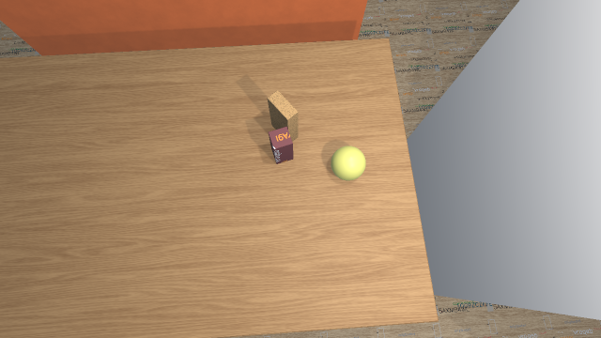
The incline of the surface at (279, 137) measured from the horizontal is 0 degrees.
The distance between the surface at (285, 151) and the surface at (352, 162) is 0.125 m.
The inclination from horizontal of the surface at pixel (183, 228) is 0 degrees.
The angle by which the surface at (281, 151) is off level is 89 degrees.
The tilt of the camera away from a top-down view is 18 degrees.
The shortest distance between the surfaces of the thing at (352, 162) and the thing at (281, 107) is 0.083 m.
